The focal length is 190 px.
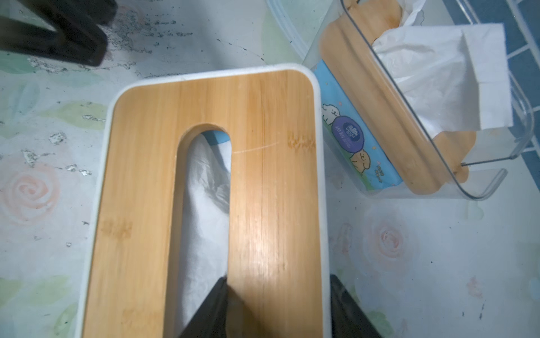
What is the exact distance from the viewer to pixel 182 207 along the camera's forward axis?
10.4 cm

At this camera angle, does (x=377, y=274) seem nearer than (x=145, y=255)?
No

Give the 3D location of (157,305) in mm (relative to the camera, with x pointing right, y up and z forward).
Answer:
(-54, -56, 88)

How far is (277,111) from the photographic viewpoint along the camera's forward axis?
0.099 m

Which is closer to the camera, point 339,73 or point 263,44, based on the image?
point 339,73

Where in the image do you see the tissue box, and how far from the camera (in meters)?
(140, 146), 0.105 meters

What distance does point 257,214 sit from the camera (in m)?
0.089

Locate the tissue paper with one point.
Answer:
(204, 210)

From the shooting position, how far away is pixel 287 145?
96 mm

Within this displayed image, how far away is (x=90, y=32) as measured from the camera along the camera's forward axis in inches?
3.51

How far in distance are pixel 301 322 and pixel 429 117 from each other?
20.1 cm

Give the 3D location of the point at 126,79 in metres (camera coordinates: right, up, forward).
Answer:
(-0.150, 0.091, 0.195)

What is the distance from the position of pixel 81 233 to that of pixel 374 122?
0.278 meters

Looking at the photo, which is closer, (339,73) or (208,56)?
(339,73)

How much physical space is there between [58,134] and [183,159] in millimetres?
165

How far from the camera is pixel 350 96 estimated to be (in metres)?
0.170

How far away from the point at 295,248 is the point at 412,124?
13.3cm

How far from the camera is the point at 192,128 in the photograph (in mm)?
105

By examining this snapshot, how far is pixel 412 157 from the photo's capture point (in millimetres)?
159
